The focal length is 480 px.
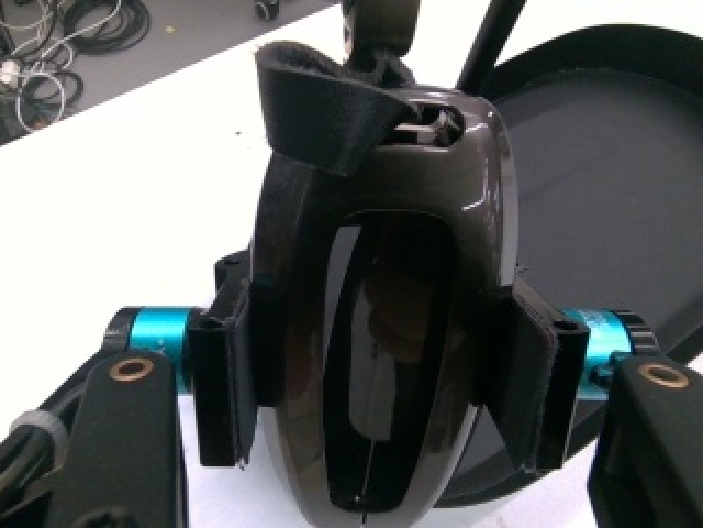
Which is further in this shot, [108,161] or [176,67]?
[176,67]

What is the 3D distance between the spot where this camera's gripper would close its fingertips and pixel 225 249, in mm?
145

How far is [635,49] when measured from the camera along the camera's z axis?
275 mm

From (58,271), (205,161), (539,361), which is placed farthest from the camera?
(205,161)

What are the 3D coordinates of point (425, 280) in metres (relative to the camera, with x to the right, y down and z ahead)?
(0.012, 0.003, 0.081)

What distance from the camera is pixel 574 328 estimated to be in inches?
2.89

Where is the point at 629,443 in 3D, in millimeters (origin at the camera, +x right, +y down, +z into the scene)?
(36, 23, 63)

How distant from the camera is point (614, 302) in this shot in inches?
9.03

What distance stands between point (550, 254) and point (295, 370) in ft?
0.626

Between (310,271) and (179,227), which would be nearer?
(310,271)

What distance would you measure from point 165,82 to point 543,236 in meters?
0.244

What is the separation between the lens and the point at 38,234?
0.242 m

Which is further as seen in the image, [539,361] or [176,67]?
[176,67]

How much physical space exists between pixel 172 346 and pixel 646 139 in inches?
11.16

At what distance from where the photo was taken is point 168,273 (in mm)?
232

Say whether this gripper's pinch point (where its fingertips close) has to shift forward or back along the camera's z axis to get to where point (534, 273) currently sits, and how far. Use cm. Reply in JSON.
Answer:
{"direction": "forward", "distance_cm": 11.9}

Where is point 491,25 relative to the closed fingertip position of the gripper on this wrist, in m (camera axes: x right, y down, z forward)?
(0.052, -0.099, 0.073)

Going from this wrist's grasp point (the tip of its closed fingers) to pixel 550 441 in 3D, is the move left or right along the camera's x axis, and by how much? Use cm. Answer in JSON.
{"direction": "right", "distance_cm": 2.9}

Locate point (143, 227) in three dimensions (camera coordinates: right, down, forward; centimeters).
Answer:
(-11.0, -1.9, 24.5)

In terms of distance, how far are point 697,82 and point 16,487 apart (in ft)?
1.133

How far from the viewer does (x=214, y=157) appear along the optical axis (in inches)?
10.62

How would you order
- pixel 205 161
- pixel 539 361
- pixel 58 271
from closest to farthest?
1. pixel 539 361
2. pixel 58 271
3. pixel 205 161

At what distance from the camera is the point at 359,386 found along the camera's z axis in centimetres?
8.4

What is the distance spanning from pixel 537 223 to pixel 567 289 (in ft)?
0.120

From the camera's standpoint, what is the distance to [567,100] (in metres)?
0.279

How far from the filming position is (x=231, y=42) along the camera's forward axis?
46.64 inches

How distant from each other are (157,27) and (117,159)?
114.5cm
